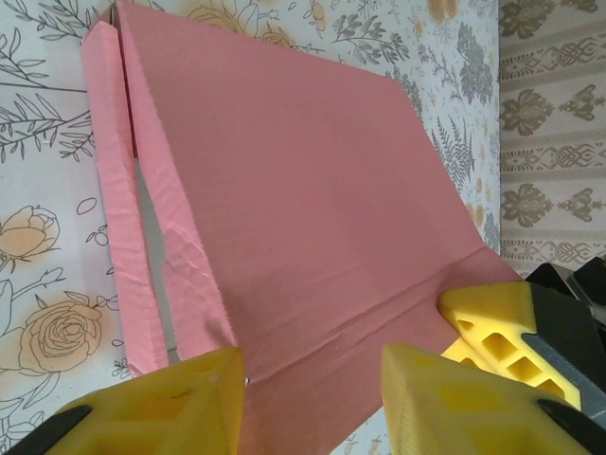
The z-distance from the camera to pixel (x=146, y=148) is 13 cm.
From the viewpoint of this photo, the paper box at (x=303, y=190) is 15 cm away.
The paper box at (x=303, y=190) and pixel (x=311, y=92) are 6 cm apart.
In this image, pixel (x=509, y=368) is behind pixel (x=153, y=109) by roughly 3 cm.
From where the picture was taken, pixel (x=311, y=92) is about 18 cm away.
